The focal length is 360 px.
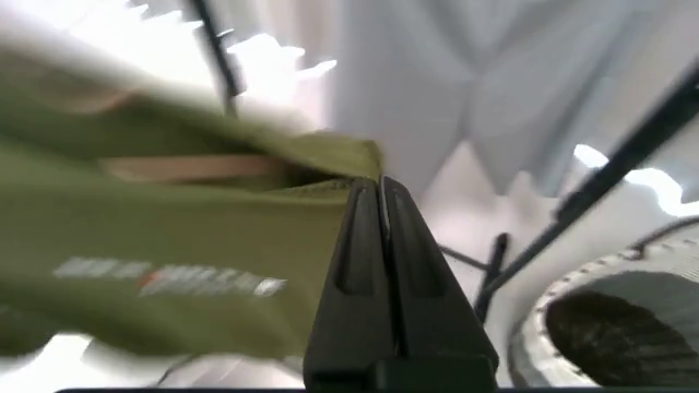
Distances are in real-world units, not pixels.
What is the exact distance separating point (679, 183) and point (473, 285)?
751 mm

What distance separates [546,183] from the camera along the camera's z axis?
0.710 m

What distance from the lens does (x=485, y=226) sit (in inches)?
42.72

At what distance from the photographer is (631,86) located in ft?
3.153

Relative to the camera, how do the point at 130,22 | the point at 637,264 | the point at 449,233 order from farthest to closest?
the point at 130,22 > the point at 449,233 > the point at 637,264

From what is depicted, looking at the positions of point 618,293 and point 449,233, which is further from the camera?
point 449,233

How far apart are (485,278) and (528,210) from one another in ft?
0.928

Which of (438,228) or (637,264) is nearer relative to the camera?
(637,264)

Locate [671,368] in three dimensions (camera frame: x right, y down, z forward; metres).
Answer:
(0.725, 0.388, 0.779)

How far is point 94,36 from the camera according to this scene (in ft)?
5.313

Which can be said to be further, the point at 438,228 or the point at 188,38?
the point at 188,38

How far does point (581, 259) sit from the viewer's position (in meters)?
1.023

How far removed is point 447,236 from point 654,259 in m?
0.535

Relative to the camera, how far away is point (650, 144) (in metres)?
0.419

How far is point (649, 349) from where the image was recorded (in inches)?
31.98

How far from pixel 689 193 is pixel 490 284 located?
29.57 inches

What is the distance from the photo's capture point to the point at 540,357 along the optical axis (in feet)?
1.935

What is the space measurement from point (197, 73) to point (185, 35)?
26.4 centimetres

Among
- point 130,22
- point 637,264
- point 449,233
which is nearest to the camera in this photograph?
point 637,264

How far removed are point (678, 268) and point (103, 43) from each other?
214.1 cm

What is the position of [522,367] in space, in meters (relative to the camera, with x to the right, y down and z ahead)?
(0.361, 0.354, 0.720)

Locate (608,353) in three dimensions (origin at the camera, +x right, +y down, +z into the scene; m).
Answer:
(0.645, 0.389, 0.857)

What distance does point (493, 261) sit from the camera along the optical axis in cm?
101.4
